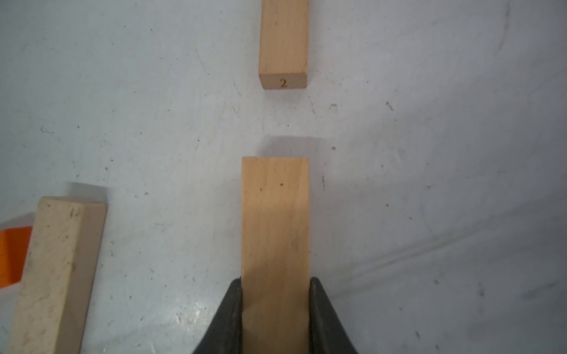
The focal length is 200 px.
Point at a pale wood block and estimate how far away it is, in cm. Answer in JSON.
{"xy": [274, 177], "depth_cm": 8.6}
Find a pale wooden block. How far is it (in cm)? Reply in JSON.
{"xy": [284, 27], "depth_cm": 9.9}
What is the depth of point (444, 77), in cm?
10.1
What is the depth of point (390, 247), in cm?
9.6
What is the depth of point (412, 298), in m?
0.09
